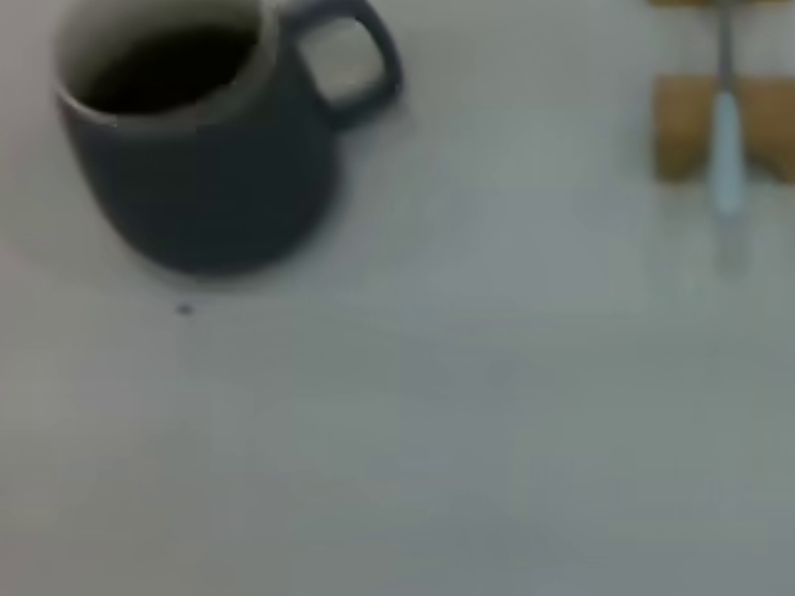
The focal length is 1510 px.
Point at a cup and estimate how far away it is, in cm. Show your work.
Position in the image: (204, 130)
Opposite edges: (56, 93), (337, 142)
Span in pixels = √((337 - 56)² + (142 - 93)²) = 285 px
Real span ≈ 10.5 cm
Depth = focal length · real span / span in pixels = 1510 · 10.5 / 285 = 55.6 cm
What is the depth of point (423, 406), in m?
0.558
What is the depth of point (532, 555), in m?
0.525
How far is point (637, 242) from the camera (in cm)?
58.9
